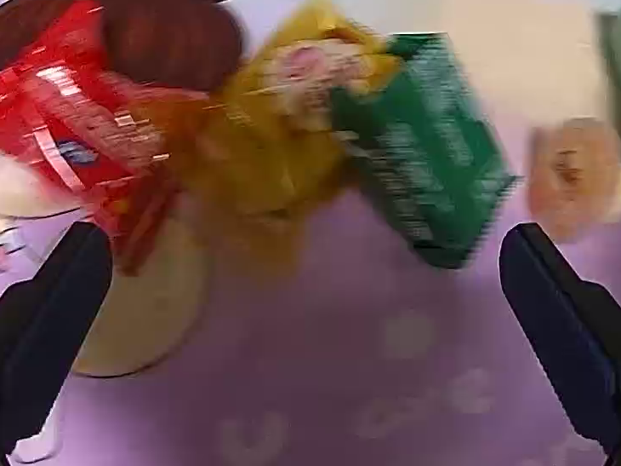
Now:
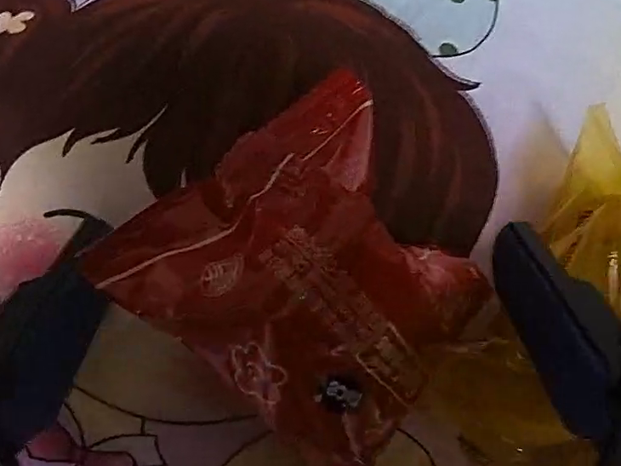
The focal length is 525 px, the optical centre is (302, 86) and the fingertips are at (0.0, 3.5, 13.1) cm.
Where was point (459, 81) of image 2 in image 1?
out of view
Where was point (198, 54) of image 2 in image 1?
[46, 22]
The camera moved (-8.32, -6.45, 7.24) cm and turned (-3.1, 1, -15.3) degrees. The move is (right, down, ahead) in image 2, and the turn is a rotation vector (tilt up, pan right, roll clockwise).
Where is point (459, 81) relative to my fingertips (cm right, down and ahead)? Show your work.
Same point in image 1: out of view, so can't triangulate
Depth ≈ 17.2 cm
Right of the camera ≈ 5.3 cm
Down from the camera ≈ -0.2 cm
Offset = (right, down, depth) - fingertips = (5.3, -0.2, 17.2) - (0.0, 3.5, 13.1) = (5.3, -3.7, 4.1) cm
Would the fingertips close on that exact spot? no
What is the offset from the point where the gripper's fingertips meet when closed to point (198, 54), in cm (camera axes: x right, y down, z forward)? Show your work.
Same point in image 1: (46, 22)
Lens distortion: too large to triangulate
Depth ≈ 15.3 cm
Right of the camera = (x - centre x) · depth / focal length = (198 - 302) · 15.3 / 525 = -3.0 cm
Down from the camera = (y - centre y) · depth / focal length = (54 - 86) · 15.3 / 525 = -0.9 cm
Offset = (right, down, depth) - fingertips = (-3.0, -0.9, 15.3) - (0.0, 3.5, 13.1) = (-3.0, -4.4, 2.2) cm
Would the fingertips close on that exact spot? no
